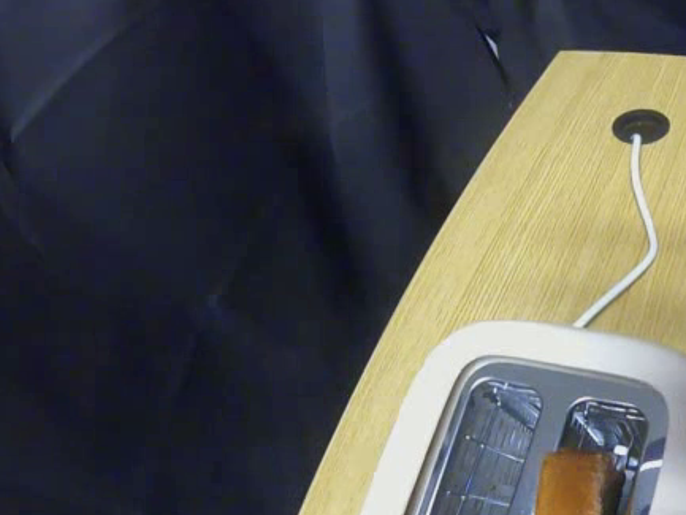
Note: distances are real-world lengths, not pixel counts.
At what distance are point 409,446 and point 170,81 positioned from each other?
2.097 ft

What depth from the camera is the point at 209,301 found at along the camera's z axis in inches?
28.68

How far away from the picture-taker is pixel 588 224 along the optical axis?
1.333ft

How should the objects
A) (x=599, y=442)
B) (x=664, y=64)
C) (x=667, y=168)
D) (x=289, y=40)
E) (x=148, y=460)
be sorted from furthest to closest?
(x=289, y=40) → (x=148, y=460) → (x=664, y=64) → (x=667, y=168) → (x=599, y=442)

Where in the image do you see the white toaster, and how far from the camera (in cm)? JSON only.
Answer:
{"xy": [552, 355], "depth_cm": 18.1}

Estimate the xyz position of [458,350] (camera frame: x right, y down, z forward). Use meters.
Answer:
(0.048, 0.045, 0.213)

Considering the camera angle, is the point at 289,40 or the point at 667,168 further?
the point at 289,40

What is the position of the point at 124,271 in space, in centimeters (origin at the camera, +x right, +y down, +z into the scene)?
(-29.3, 0.9, 63.8)

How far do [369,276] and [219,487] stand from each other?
50.4 centimetres

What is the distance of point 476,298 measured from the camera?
42.6cm

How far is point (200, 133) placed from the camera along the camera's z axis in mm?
699

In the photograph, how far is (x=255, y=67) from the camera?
748 mm

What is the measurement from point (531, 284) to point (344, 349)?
54.7 cm

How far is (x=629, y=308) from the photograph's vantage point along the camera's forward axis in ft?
1.11

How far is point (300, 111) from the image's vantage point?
0.83 m

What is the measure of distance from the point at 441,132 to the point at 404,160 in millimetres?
94

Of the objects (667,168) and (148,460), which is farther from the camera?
(148,460)

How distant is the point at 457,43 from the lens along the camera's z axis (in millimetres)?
821
